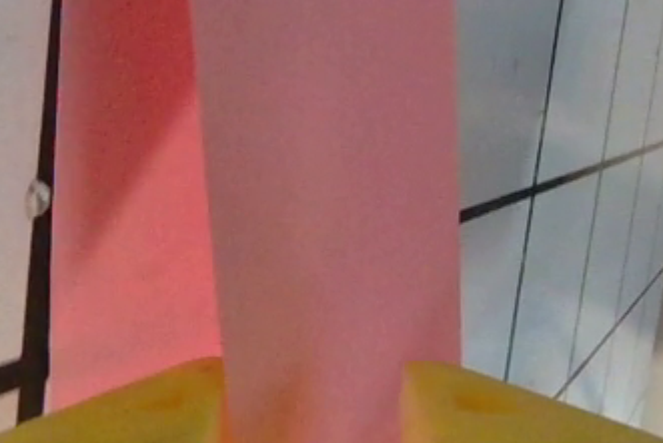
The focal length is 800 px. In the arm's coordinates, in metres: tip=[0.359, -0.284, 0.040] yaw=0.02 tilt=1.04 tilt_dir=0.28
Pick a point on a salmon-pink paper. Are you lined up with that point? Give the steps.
Salmon-pink paper: at (309, 127)
Spot straight below the gripper: (257, 376)
Gap right in the image ~ 0.023 m
Gap up in the image ~ 0.027 m
Image right, in the arm's axes = (cos(yaw), sin(yaw)) = (cos(0.02), sin(0.02)) = (1.000, 0.020)
Image up, in the arm's axes = (-sin(yaw), cos(yaw)) = (-0.020, 1.000)
Move = gap right * image right + gap up * image up = 0.023 * (1.000, 0.020) + 0.027 * (-0.020, 1.000) = (0.022, 0.027) m
New position = tip + move = (0.359, -0.284) + (0.022, 0.027) = (0.381, -0.257) m
Length of the move = sqrt(0.022**2 + 0.027**2) = 0.035 m
Lined up (within 0.02 m)? 0.035 >= 0.02, so no
